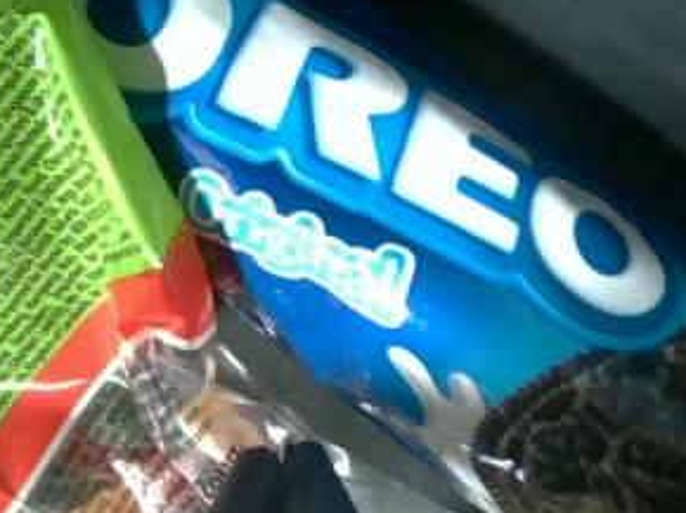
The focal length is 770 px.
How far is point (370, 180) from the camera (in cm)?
8.9
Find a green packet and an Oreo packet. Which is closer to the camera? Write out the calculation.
Green packet: at (1, 263), depth ≈ 10.2 cm
Oreo packet: at (642, 419), depth ≈ 8.0 cm
Compare the depths: 8.0 < 10.2
Closer: Oreo packet
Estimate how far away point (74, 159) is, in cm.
9.6
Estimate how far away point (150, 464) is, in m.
0.11
